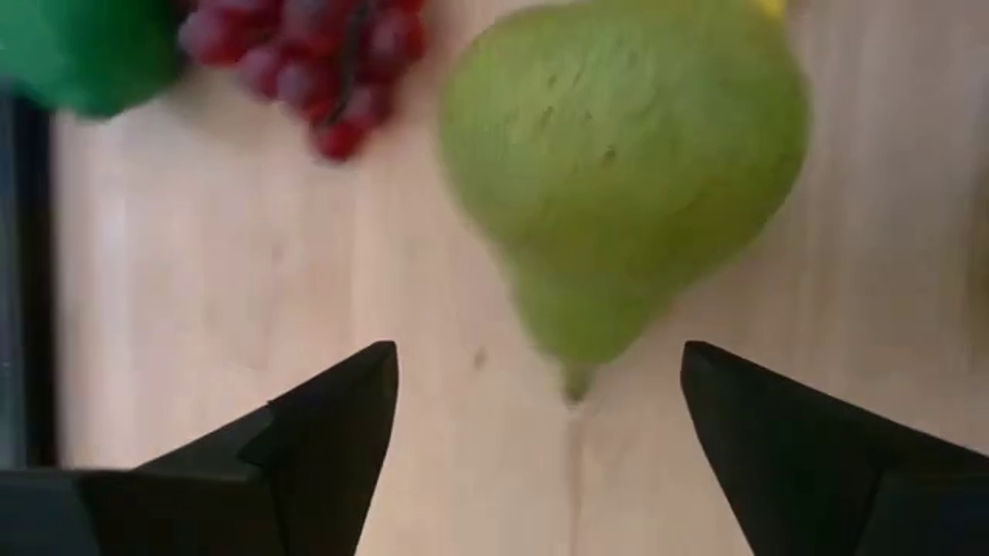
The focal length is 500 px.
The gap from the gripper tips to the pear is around 5cm.
